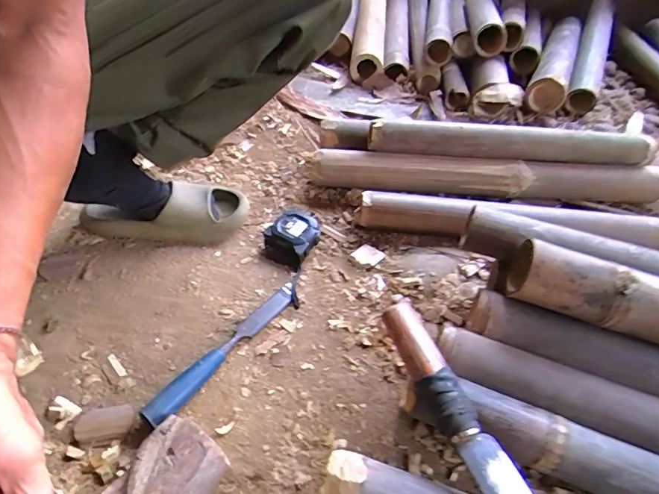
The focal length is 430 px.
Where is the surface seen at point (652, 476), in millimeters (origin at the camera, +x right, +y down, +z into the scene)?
(277, 197, 374)

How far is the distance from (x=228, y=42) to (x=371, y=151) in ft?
1.089

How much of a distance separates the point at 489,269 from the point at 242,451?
1.325 ft

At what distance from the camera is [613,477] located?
38.0cm

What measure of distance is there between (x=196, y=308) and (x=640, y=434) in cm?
48.4

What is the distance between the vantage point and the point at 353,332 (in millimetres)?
527

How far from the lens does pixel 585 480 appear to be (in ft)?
1.272

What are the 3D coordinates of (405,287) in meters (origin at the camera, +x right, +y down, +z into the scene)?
(0.099, 0.053, 0.564)

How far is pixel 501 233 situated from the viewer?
497 millimetres

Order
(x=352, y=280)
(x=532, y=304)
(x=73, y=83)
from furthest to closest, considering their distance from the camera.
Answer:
(x=352, y=280) → (x=532, y=304) → (x=73, y=83)

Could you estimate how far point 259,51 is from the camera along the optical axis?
41.8 cm

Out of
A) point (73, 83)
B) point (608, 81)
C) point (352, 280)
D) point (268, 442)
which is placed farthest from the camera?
point (608, 81)

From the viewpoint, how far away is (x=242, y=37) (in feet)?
1.369

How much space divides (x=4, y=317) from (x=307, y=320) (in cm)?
32.7

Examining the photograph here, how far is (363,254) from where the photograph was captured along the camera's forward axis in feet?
2.062

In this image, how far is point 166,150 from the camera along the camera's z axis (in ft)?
1.733

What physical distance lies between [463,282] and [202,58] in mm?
417

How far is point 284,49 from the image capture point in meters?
0.420

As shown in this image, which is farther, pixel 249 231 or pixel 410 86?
pixel 410 86

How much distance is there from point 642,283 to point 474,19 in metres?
0.780

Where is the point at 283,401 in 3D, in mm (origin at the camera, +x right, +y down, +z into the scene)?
(-50, 165, 459)

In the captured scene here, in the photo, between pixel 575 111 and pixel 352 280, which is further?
pixel 575 111

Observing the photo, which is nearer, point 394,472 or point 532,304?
point 394,472
